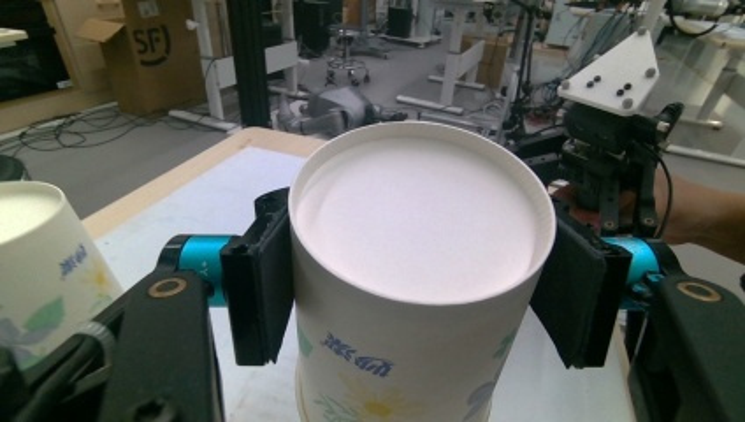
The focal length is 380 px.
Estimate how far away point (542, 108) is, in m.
2.640
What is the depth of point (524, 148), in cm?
31.4
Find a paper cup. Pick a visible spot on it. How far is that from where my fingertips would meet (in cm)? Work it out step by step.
Where the fingertips would meet: at (405, 236), depth: about 11.4 cm
Paper cup: at (422, 210), depth: about 8.8 cm
Forward = object depth - fingertip depth = 8.8 - 11.4 = -2.6 cm
Right of the fingertips: about 0.2 cm
Down from the fingertips: about -0.8 cm
Distance = sqrt(forward^2 + right^2 + down^2) = sqrt((-2.6)^2 + 0.2^2 + (-0.8)^2) = 2.7 cm
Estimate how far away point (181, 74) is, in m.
2.336
